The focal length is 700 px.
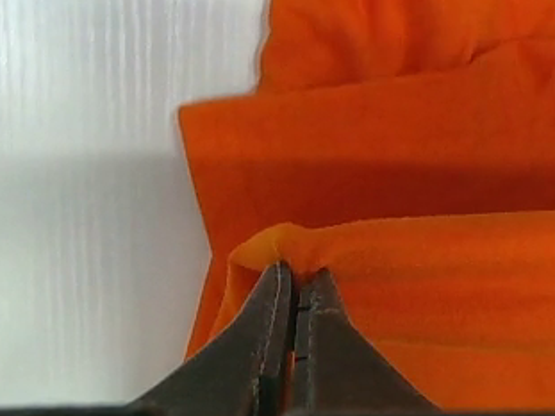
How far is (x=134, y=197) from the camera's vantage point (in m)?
0.257

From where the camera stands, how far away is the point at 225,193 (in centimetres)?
25.8

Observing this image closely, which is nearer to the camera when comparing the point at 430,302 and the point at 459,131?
the point at 430,302

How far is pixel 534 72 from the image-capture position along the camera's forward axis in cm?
27.0

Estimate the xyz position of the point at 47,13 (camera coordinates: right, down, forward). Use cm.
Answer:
(-7.6, -6.5, 23.7)

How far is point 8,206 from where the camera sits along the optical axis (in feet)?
0.813

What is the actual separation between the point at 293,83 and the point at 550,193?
11.8cm

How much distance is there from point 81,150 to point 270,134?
0.066 meters

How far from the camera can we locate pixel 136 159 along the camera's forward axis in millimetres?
254

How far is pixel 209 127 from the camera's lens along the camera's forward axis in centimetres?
25.3

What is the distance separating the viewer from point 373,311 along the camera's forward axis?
170mm

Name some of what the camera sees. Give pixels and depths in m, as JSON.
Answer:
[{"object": "pinched hem", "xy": [509, 266], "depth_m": 0.174}]

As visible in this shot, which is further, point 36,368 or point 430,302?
point 36,368

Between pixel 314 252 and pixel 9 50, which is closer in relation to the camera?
pixel 314 252

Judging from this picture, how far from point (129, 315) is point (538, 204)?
6.65 inches

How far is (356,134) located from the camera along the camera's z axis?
25.8 cm

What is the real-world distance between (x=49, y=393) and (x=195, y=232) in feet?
0.262

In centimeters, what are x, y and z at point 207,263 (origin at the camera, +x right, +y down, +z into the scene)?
(-2.6, 2.1, 26.8)
